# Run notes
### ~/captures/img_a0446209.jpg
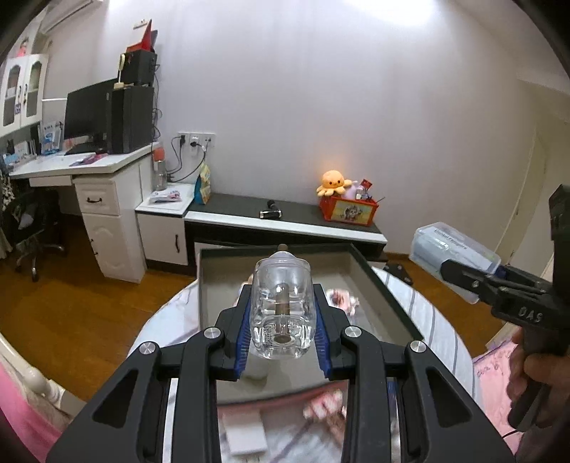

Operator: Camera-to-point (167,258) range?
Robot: Approximately 120.9 centimetres.
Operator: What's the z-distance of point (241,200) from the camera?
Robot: Approximately 136.2 centimetres.
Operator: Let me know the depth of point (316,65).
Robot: Approximately 100.4 centimetres.
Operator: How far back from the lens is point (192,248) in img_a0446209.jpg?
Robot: Approximately 118.9 centimetres.
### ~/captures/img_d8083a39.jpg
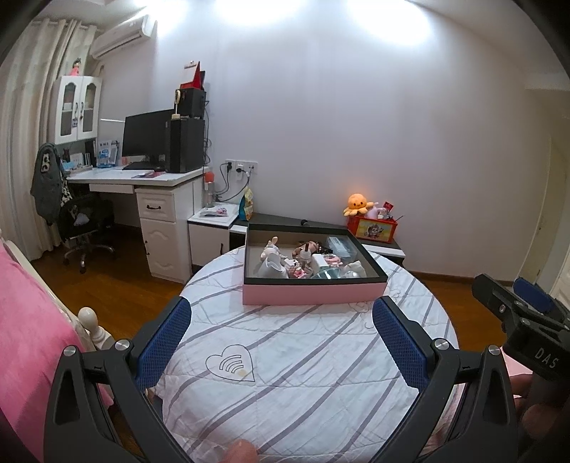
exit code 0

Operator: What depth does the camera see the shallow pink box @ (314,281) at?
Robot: Approximately 37.2 centimetres.
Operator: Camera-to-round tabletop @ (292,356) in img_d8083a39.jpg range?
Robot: Approximately 28.2 centimetres.
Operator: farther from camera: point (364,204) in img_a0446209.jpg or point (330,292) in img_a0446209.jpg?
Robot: Point (364,204) in img_a0446209.jpg.
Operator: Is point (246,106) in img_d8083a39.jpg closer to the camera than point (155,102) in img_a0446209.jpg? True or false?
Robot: False.
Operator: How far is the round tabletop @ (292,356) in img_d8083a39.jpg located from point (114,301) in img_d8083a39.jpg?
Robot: Approximately 141.6 centimetres.
